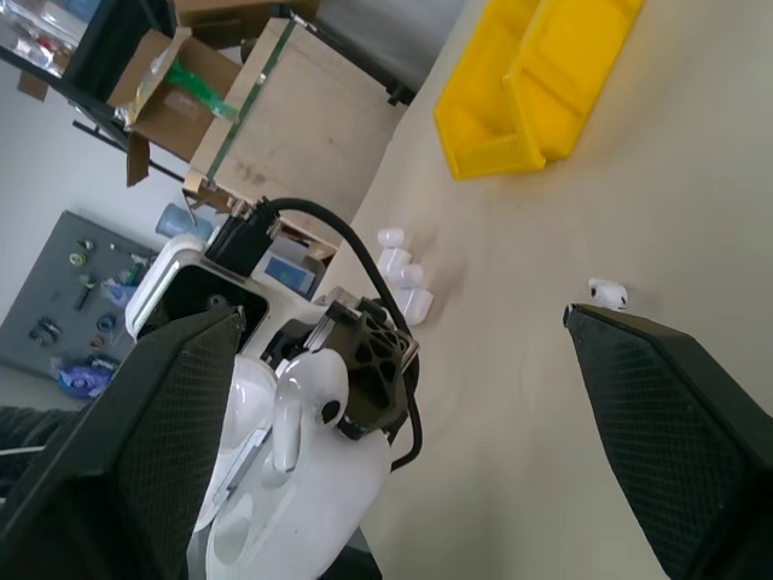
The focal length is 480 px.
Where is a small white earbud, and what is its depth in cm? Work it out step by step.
Position in the image: (608, 293)
Edge pixels: (590, 289), (627, 300)
Size in the image = √((627 − 590)² + (300 − 289)²) = 39 px
Physical size ≈ 2.0 cm
Depth = focal length × physical size / size in the image = 480 × 2.0 / 39 = 24.6 cm
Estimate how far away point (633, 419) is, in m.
0.077
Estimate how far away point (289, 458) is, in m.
0.145
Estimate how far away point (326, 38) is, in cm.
101.6
